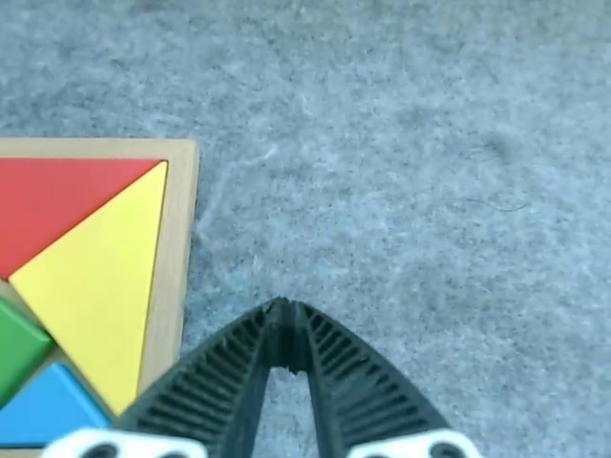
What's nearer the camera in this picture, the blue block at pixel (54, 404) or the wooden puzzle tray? blue block
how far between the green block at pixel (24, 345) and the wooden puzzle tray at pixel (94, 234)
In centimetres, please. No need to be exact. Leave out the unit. 4
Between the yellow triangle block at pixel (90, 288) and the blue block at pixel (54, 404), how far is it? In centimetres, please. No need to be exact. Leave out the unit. 4
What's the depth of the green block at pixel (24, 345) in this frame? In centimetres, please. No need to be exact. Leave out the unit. 14
